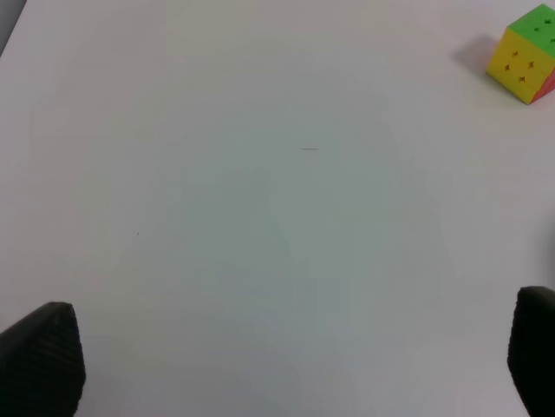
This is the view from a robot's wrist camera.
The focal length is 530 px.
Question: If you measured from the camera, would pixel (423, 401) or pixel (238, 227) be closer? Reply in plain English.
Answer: The closer one is pixel (423, 401).

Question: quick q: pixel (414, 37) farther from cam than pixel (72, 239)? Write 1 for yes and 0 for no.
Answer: 1

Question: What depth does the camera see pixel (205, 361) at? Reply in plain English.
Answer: That's 360 millimetres.

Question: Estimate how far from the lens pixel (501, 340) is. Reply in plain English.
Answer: I'd estimate 376 millimetres.

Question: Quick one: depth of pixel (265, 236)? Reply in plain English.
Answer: The camera is 413 millimetres from pixel (265, 236).

